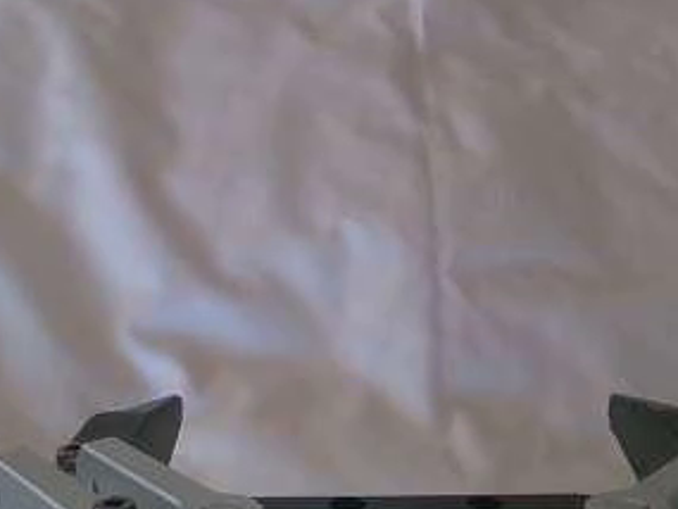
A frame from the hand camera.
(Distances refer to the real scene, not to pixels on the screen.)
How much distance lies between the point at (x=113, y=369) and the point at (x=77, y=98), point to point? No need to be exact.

Around 164 mm, point to point.

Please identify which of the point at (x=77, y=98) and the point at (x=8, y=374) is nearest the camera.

The point at (x=8, y=374).

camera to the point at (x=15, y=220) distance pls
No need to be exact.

415 mm from the camera.

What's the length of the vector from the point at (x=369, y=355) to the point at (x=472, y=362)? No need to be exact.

Roughly 45 mm.

